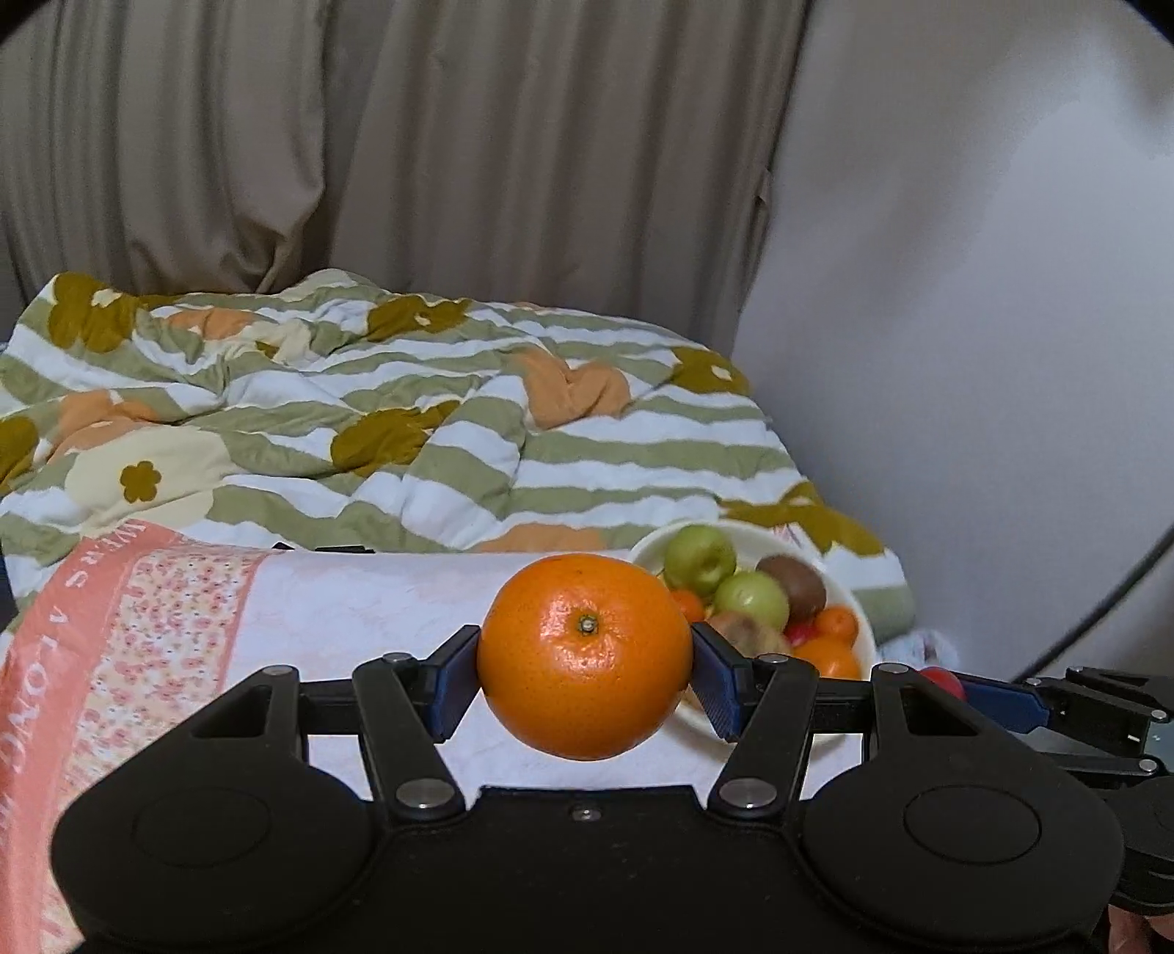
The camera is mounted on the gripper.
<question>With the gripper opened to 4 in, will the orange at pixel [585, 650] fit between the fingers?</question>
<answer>Yes</answer>
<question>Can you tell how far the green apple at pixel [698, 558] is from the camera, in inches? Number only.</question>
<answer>14.9</answer>
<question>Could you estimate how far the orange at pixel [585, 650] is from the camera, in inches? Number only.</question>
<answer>4.8</answer>
